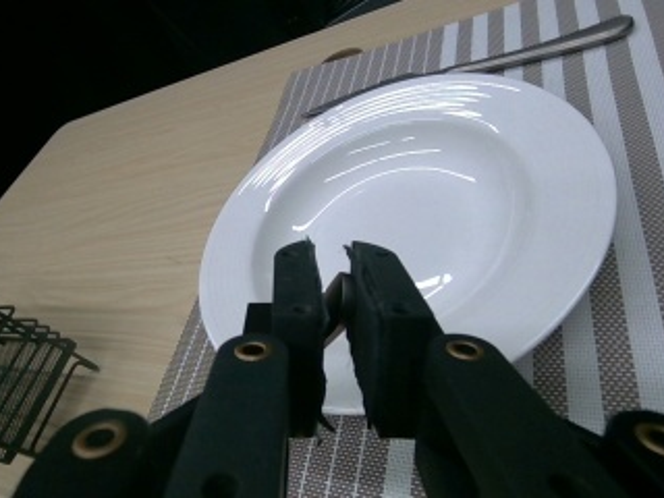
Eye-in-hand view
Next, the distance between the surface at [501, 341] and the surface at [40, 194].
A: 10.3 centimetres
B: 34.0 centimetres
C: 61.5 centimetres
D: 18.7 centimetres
C: 61.5 centimetres
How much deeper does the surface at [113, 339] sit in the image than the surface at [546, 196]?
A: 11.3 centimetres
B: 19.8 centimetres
A: 11.3 centimetres
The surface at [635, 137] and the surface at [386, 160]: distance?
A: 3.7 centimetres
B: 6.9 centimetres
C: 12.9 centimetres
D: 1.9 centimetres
C: 12.9 centimetres
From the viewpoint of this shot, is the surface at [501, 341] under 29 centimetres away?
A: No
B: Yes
B: Yes
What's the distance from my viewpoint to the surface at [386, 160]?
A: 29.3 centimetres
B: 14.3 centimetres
A: 29.3 centimetres
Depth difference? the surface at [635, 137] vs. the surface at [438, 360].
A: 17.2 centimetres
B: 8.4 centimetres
A: 17.2 centimetres
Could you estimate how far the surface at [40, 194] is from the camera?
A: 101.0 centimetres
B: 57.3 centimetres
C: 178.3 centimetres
B: 57.3 centimetres
